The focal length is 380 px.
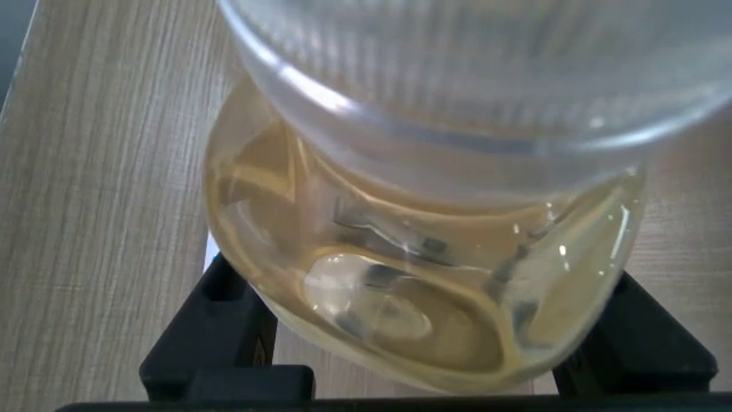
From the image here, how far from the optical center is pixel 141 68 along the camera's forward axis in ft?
0.703

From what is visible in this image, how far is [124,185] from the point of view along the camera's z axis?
19.7 centimetres

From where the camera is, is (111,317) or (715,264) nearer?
(111,317)

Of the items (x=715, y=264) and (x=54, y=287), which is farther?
(x=715, y=264)

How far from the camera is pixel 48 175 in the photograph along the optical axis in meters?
0.178

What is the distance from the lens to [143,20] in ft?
0.723

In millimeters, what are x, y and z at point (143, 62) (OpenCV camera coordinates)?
(-128, -83, 216)

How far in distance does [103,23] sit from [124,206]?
10.4cm

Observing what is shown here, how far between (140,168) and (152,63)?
6.5 centimetres

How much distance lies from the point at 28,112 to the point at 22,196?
4.1 cm

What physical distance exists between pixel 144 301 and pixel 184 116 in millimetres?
109

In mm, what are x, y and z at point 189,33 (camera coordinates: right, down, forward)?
(-111, -110, 236)

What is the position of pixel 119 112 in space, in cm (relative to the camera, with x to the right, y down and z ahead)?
(-13.4, -5.1, 20.2)

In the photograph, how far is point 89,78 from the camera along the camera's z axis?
0.197 meters

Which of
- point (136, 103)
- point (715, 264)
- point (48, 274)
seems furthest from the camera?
point (715, 264)

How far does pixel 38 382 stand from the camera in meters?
0.162

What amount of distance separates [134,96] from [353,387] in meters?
0.227

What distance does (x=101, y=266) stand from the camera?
184mm

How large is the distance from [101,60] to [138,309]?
0.136 m

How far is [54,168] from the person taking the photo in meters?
0.180

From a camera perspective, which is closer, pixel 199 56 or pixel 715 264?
pixel 199 56

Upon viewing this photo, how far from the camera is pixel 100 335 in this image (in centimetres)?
17.8

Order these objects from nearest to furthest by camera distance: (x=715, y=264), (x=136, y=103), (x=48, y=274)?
1. (x=48, y=274)
2. (x=136, y=103)
3. (x=715, y=264)
